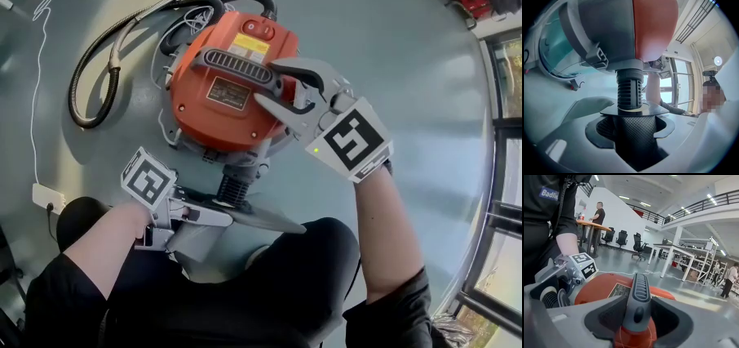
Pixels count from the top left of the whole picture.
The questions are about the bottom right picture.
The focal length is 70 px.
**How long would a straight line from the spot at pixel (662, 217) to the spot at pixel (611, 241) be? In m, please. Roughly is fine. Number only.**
4.6

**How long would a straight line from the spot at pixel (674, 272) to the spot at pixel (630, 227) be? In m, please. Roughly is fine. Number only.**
3.3

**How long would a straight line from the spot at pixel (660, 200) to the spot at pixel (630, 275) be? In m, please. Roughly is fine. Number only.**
7.6

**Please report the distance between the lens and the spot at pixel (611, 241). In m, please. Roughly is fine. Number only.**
3.7

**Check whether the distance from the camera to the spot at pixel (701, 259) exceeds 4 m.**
no

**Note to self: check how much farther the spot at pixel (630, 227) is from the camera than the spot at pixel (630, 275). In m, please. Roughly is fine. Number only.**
2.6

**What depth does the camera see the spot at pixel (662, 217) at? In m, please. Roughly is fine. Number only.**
4.9

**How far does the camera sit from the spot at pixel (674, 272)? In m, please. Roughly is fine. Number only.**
2.1

